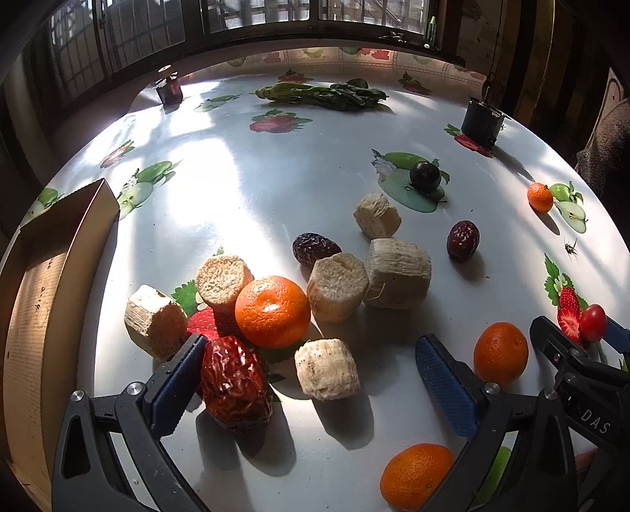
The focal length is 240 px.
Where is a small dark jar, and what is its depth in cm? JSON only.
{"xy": [169, 88], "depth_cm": 35.9}
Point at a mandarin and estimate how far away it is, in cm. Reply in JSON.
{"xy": [272, 310], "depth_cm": 9.3}
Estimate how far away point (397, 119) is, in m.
0.267
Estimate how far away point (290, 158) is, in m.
0.198
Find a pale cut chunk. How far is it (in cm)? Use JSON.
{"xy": [327, 368], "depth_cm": 8.3}
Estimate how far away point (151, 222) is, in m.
0.159
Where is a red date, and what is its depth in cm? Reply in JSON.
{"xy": [236, 384], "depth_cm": 8.0}
